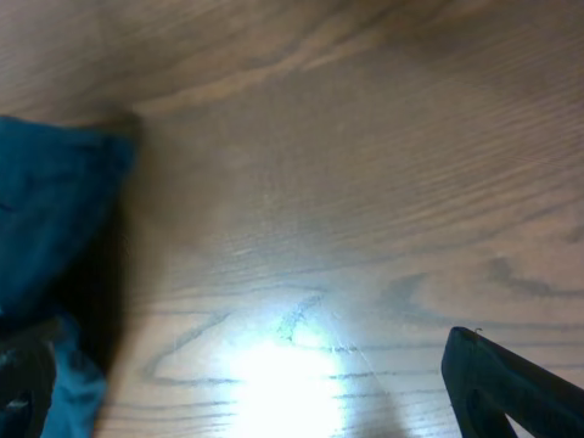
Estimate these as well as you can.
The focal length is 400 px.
Along the tool's pointing axis, how far past the tip is the blue cloth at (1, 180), in centimetres?
Estimated 30.5 centimeters.
From the wrist camera, does the blue cloth show up left or right of the gripper?
I'd say left.
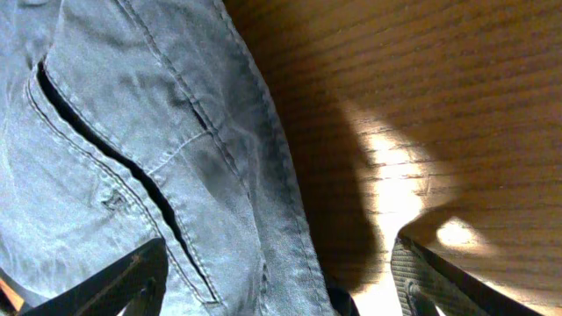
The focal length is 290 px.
Along the tool's pointing axis, how far past the tip is the denim garment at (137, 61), in centimetres?
Estimated 3.9 centimeters.
From the wrist camera, does the denim garment show up left or right of the gripper?
I'd say left.
